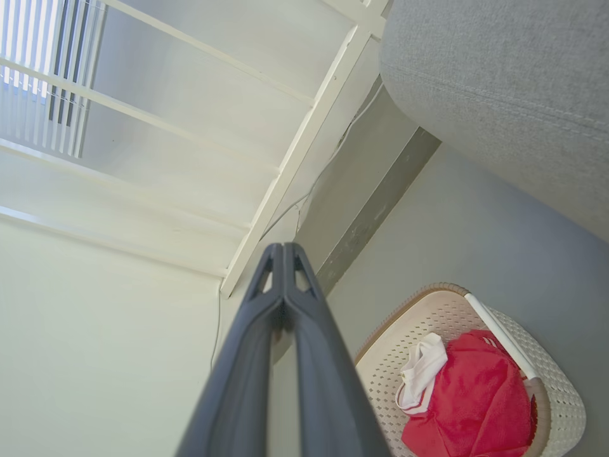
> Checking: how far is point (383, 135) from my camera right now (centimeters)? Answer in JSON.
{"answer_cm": 77.4}
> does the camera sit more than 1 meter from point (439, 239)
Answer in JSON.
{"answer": false}
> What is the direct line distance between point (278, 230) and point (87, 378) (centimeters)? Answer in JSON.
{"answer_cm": 71.3}
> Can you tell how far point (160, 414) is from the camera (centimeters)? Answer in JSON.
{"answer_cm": 85.5}
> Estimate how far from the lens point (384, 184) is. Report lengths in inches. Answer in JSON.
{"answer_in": 28.7}
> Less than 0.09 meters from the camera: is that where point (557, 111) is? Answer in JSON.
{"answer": false}
